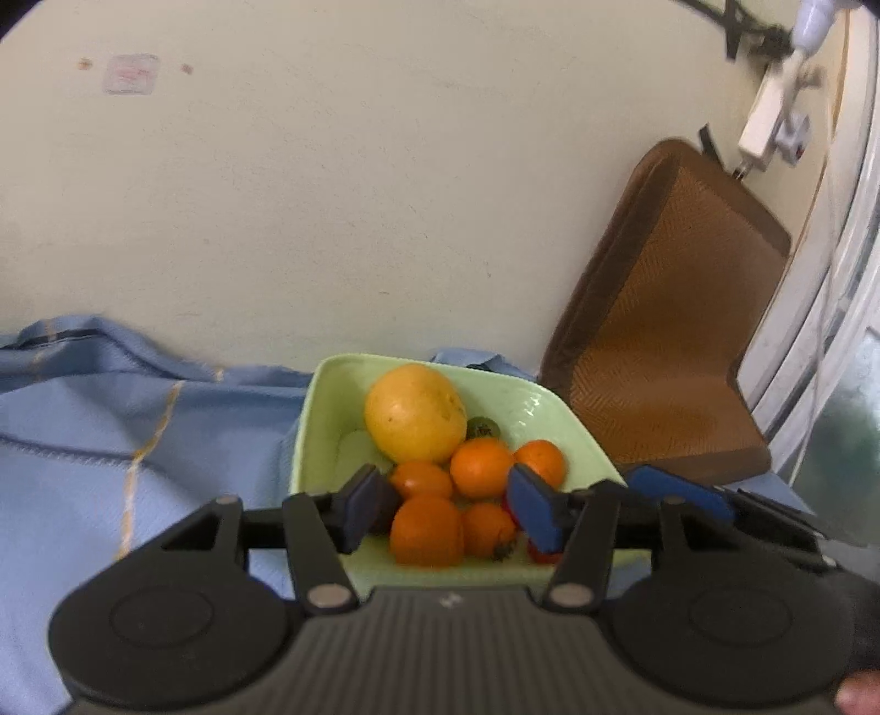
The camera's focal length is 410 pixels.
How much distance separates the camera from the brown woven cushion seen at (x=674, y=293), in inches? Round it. 13 inches
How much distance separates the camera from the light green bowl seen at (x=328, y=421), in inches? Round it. 9 inches
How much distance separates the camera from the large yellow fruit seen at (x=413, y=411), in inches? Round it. 9 inches
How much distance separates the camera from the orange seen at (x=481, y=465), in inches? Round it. 9 inches
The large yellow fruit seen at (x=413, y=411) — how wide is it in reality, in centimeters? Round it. 6 centimeters
